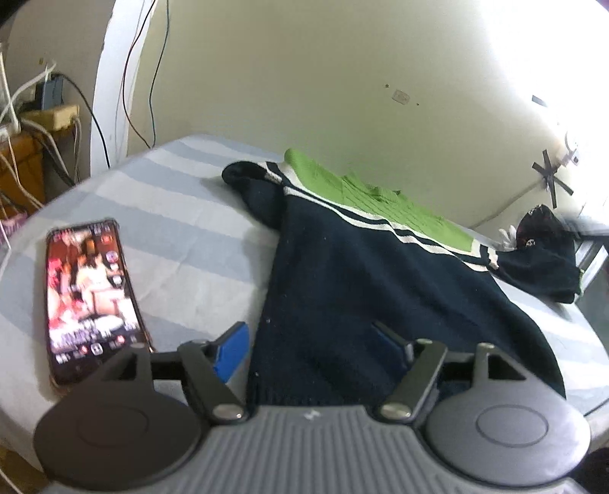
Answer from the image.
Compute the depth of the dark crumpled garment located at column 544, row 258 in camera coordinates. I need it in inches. around 17.9 inches
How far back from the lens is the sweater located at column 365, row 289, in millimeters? around 256 millimeters
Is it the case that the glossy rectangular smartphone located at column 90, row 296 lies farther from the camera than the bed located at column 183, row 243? no
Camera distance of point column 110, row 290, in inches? around 6.7 inches
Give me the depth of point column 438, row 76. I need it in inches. around 17.2 inches
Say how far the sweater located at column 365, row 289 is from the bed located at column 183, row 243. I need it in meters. around 0.179 meters
